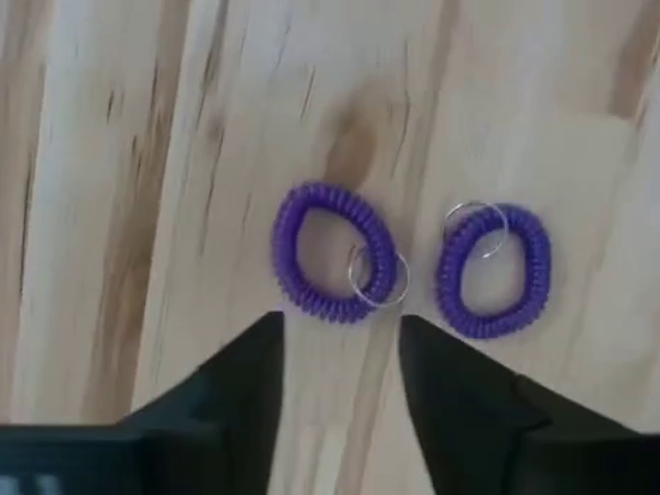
Is the purple coil at (x=477, y=326) rightward of where the gripper currently is? -> Yes
What is the depth value of the purple coil at (x=477, y=326)? (in millimeters) -> Approx. 180 mm
